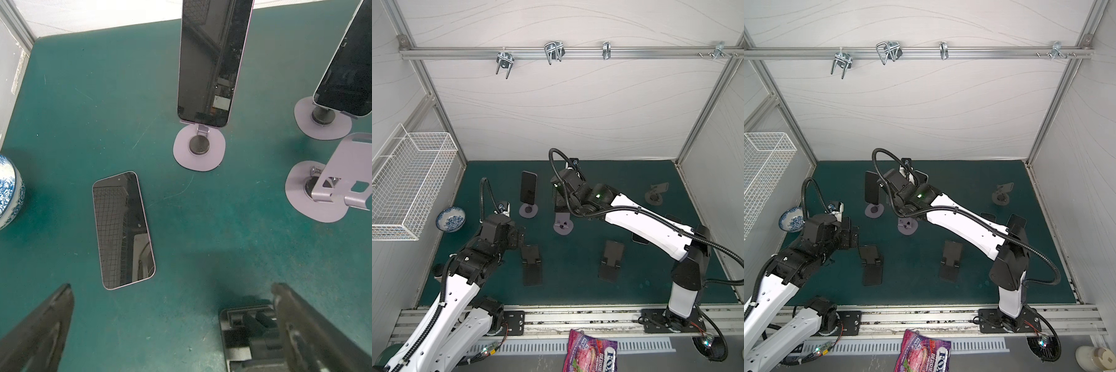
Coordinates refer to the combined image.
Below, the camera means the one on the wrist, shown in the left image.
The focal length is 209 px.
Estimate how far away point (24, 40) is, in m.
0.456
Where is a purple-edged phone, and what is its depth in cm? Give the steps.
Pixel: (123, 230)
Edges: (112, 176), (130, 284)
Size in the image = √((130 - 112)² + (284 - 176)²) = 109 px
Physical size ≈ 14.9 cm
Distance = focal length · physical size / size in the image = 209 · 14.9 / 109 = 28.6 cm
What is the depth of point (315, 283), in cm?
24.9
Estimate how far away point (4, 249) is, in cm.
30.2
